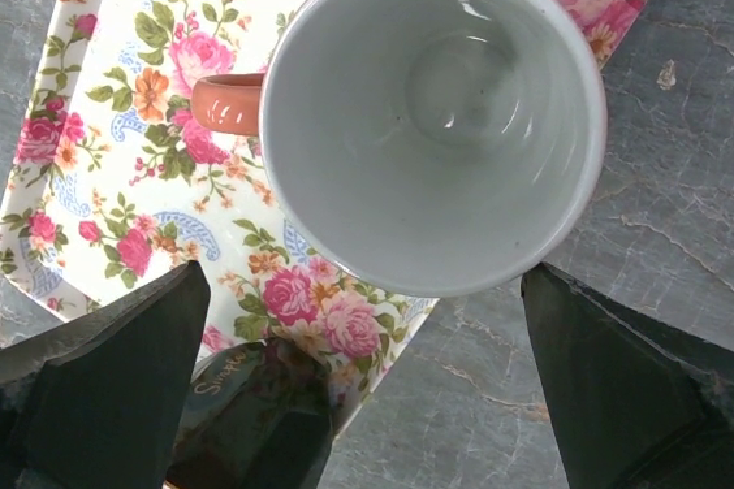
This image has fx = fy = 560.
Depth reading at the cup in cm? A rough figure will do.
22 cm
How far left/right must the TCP travel to sit in line with the cup in cm? A rough figure will do.
Right 2 cm
What's the straight-line gap from fingertip to the floral tray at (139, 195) in cm? A rough figure will do.
18 cm
